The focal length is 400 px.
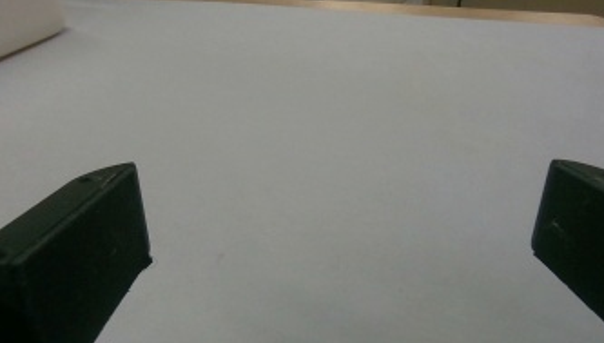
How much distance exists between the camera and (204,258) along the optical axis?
0.577 ft

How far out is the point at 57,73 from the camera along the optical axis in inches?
14.40

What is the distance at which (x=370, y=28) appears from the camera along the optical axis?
1.252 ft

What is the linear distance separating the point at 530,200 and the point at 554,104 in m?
0.098

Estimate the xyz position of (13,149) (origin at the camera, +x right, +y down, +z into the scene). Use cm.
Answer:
(-19.3, -1.4, 26.8)

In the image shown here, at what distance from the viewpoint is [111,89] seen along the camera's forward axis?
0.327 meters

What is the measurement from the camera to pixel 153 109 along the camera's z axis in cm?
29.4

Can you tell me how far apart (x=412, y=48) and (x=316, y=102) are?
0.116 m

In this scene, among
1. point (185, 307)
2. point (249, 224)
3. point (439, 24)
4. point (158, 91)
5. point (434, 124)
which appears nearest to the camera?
point (185, 307)

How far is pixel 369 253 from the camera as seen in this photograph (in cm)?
16.8

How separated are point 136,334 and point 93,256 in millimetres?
95

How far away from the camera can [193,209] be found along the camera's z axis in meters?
0.202

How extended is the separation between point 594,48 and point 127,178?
0.357 meters

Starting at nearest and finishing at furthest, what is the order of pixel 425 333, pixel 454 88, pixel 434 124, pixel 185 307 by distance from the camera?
pixel 425 333 < pixel 185 307 < pixel 434 124 < pixel 454 88

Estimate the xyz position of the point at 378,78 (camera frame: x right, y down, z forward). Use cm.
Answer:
(5.7, -6.9, 29.6)

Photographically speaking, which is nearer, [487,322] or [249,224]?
[487,322]

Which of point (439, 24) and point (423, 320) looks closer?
point (423, 320)

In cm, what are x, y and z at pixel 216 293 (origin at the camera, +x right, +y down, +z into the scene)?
(-3.5, 5.0, 16.1)

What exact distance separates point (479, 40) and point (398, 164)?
0.627 ft

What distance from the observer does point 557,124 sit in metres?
0.226

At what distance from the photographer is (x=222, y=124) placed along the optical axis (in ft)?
0.874

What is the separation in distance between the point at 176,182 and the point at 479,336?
0.166 m

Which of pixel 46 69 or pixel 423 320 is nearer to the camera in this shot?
pixel 423 320
